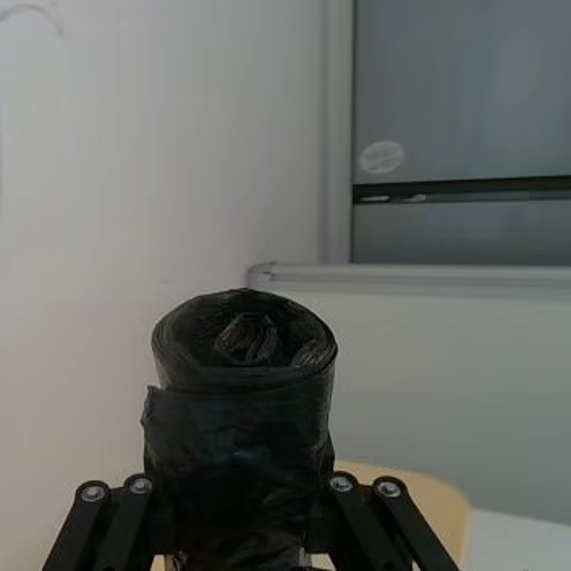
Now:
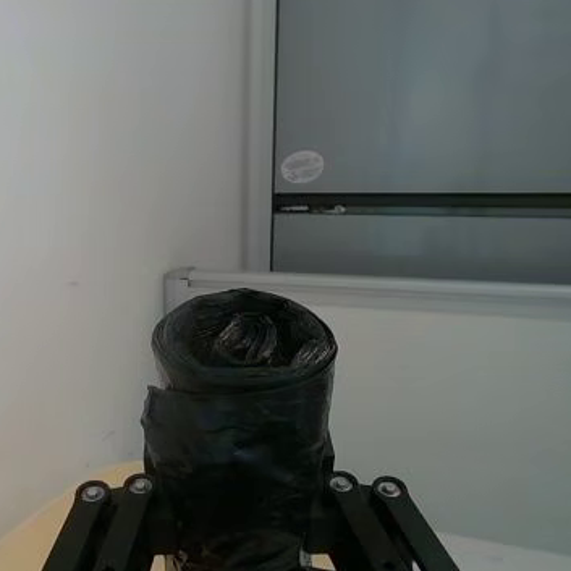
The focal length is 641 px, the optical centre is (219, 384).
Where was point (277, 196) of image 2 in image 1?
[357, 187]
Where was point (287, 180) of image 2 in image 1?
[366, 171]
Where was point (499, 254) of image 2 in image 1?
out of view
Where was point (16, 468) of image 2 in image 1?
[117, 453]
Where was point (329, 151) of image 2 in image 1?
[407, 140]
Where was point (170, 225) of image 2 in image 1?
[252, 222]
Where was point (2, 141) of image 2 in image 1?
[101, 153]
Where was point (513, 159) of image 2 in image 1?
out of view
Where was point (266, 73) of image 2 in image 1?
[343, 67]
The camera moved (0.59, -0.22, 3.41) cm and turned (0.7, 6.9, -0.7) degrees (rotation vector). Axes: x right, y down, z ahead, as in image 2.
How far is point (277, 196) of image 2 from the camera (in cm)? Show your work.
In image 1: (357, 187)
Lens distortion: small
Corrected for the turn = (357, 187) rotated by (-0.7, -6.9, 0.7) degrees = (280, 200)
Parallax in y = 200 - 196 = 4 px, too small to triangulate
Estimated depth: about 106.9 cm
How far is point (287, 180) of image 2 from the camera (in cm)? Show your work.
In image 1: (366, 171)
Lens distortion: small
Corrected for the turn = (366, 171) rotated by (-0.7, -6.9, 0.7) degrees = (289, 185)
Parallax in y = 185 - 180 = 5 px, too small to triangulate
Estimated depth: about 105.9 cm
